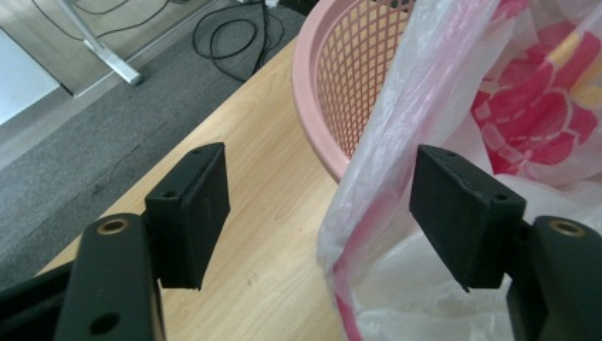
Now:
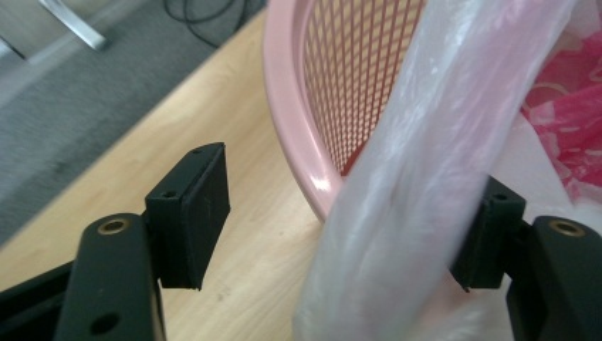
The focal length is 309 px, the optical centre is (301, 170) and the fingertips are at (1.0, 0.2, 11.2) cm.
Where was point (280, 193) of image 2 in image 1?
[299, 197]
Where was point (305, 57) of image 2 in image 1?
[318, 80]
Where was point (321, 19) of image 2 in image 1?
[334, 46]
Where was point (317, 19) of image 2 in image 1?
[330, 46]
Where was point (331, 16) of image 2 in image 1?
[341, 47]
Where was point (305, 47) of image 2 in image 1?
[319, 73]
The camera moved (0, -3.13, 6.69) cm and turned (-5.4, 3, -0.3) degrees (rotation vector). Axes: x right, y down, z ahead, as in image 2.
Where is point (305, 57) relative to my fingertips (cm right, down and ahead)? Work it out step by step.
Same point in image 1: (318, 80)
Lens distortion: small
Without the rotation = (318, 80) rotated by (5.4, -3, 0.3) degrees = (303, 48)
Parallax in y = 48 - 57 = -9 px, too small to triangulate
Depth ~ 13.6 cm
Right of the camera = (x - centre x) * depth / focal length = (305 - 301) * 13.6 / 309 = 0.2 cm
Down from the camera = (y - centre y) * depth / focal length = (57 - 170) * 13.6 / 309 = -5.0 cm
Offset = (right, down, depth) - fingertips = (0.2, -5.0, 13.6) - (1.0, 0.2, 11.2) = (-0.8, -5.2, 2.4) cm
Between the fingers? no
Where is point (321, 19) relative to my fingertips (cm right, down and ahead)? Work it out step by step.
Same point in image 1: (334, 46)
Lens distortion: small
Without the rotation = (334, 46) rotated by (5.4, -3, 0.3) degrees = (320, 12)
Parallax in y = 12 - 19 = -7 px, too small to triangulate
Depth ~ 15.5 cm
Right of the camera = (x - centre x) * depth / focal length = (321 - 301) * 15.5 / 309 = 1.0 cm
Down from the camera = (y - centre y) * depth / focal length = (19 - 170) * 15.5 / 309 = -7.6 cm
Offset = (right, down, depth) - fingertips = (1.0, -7.6, 15.5) - (1.0, 0.2, 11.2) = (0.0, -7.8, 4.3) cm
Between the fingers? no
